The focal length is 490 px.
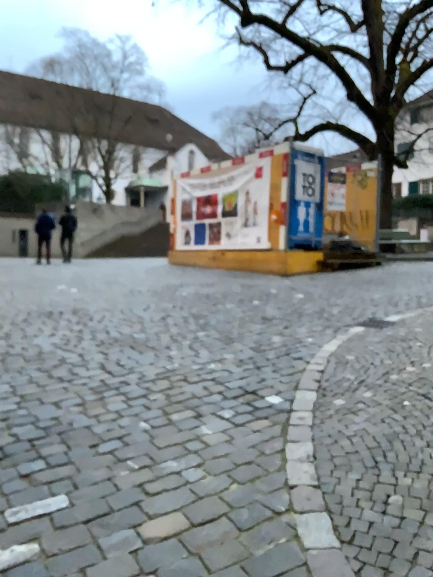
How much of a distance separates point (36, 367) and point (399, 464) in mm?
3010

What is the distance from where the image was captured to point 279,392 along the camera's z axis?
143 inches

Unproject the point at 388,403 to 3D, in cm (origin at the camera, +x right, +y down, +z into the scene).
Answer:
(117, 82, 330)

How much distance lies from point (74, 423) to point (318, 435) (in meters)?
1.51

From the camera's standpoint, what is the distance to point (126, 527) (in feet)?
6.70

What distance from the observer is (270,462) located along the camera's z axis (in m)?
2.63

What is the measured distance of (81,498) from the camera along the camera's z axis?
2.25 meters

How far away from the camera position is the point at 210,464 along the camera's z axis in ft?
8.49

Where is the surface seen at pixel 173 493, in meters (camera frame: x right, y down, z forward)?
(-0.20, 1.00, 2.30)

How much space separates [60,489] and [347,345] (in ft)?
10.4

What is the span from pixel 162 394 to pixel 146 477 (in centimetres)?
116

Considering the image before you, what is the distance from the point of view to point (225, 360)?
14.4 feet

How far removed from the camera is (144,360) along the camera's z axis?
4402 millimetres

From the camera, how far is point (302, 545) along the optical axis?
197cm

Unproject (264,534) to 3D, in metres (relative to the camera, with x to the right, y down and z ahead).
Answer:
(0.20, 1.05, 2.03)

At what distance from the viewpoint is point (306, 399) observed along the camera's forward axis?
347cm

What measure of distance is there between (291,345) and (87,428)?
243 cm
